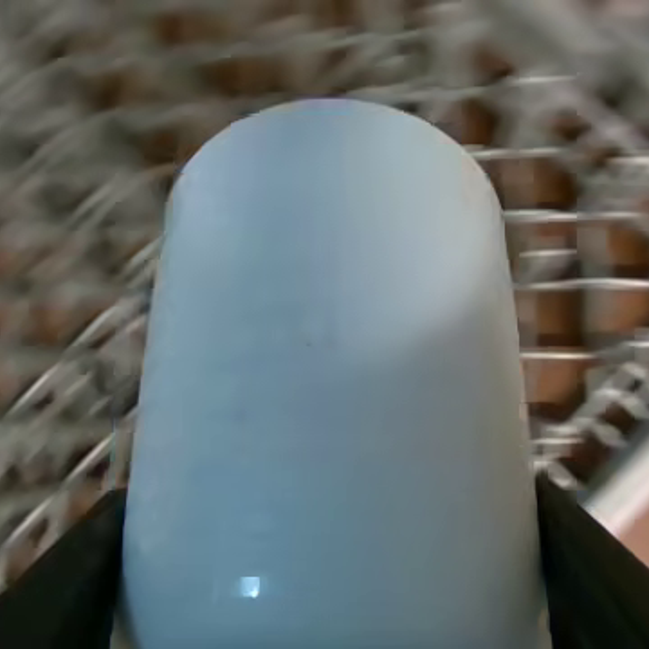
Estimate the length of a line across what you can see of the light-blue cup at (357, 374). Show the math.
Real size: about 5.7 cm
Edges: (145, 374), (520, 374)
Apparent size = 520 - 145 = 375 px
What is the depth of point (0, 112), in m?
0.370
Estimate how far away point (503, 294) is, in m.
0.093
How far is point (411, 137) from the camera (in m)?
0.091
